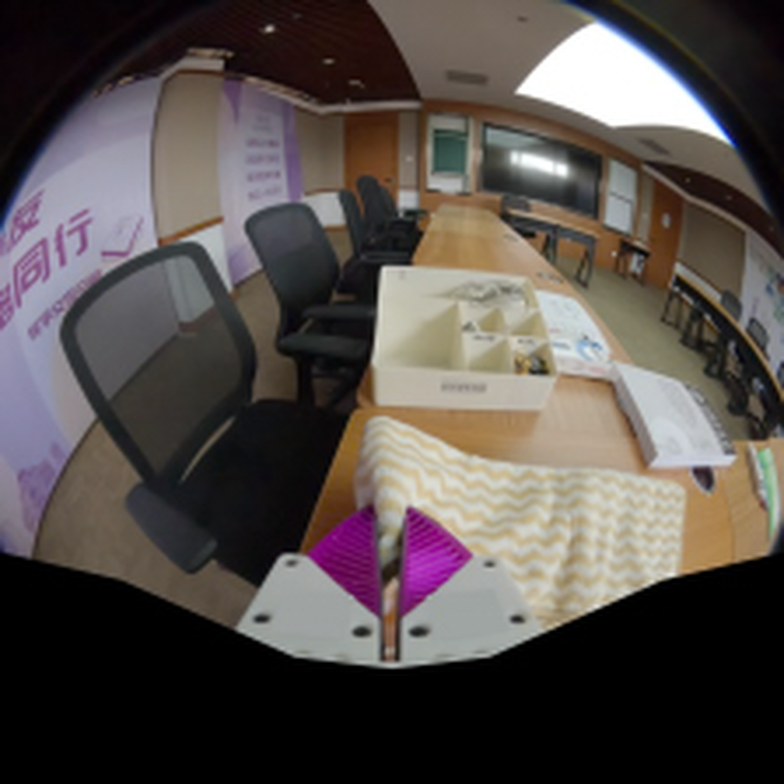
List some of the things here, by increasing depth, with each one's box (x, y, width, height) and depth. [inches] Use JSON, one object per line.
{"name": "white storage box", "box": [371, 266, 185, 144], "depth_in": 15.6}
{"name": "white book", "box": [536, 290, 76, 88], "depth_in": 16.3}
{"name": "black mesh office chair", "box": [60, 242, 286, 342], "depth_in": 20.4}
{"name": "black mesh office chair", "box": [245, 203, 129, 203], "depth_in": 29.6}
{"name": "black mesh office chair", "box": [336, 189, 74, 115], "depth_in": 60.5}
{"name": "black mesh office chair", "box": [357, 175, 63, 77], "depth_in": 79.2}
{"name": "black desk", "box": [511, 210, 87, 77], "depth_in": 112.8}
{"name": "black television screen", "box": [483, 126, 119, 91], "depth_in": 141.5}
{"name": "black mesh office chair", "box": [500, 196, 36, 42], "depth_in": 143.4}
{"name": "black desk", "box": [616, 238, 35, 46], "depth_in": 156.0}

